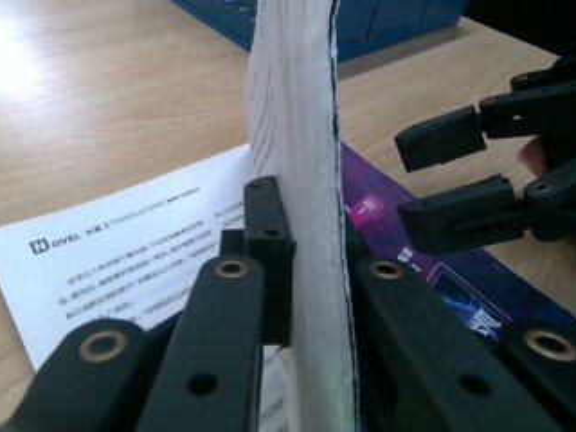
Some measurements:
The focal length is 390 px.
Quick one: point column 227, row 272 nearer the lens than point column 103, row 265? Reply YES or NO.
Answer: YES
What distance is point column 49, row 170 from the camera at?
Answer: 7.6 inches
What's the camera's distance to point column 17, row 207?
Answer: 6.9 inches
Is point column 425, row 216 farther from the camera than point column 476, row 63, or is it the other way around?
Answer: Point column 476, row 63
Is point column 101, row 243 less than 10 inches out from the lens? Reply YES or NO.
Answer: YES
